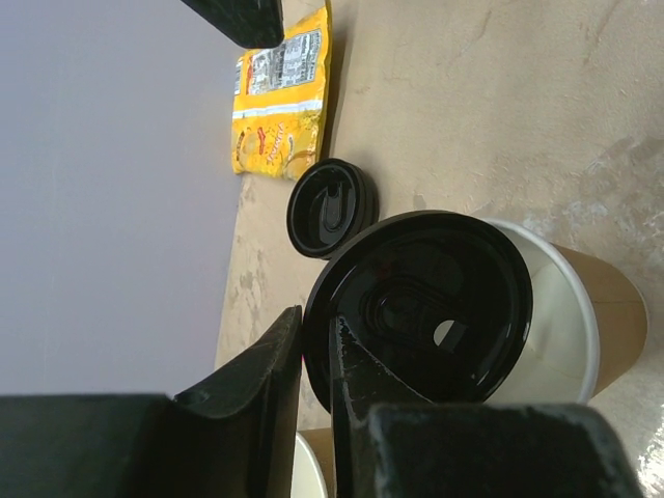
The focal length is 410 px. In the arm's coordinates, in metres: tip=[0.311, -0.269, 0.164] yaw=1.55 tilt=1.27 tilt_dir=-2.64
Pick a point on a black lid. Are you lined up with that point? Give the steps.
Black lid: at (425, 311)
Going straight down, the gripper lands at: (366, 318)
Offset right in the image: about 0.012 m
Offset up in the image: about 0.002 m
Image right, in the arm's axes = (cos(yaw), sin(yaw)) = (cos(1.55), sin(1.55)) = (0.021, 1.000)
Image up, in the arm's axes = (-sin(yaw), cos(yaw)) = (-1.000, 0.021)
Move = offset right * image right + offset up * image up = 0.012 * (0.021, 1.000) + 0.002 * (-1.000, 0.021) = (-0.002, 0.012) m
Target = tip + move = (0.311, -0.269) + (-0.002, 0.012) = (0.309, -0.257) m
Distance to move = sqrt((-0.002)^2 + 0.012^2) = 0.012 m
Lined up (within 0.02 m)? 0.012 < 0.02, so yes
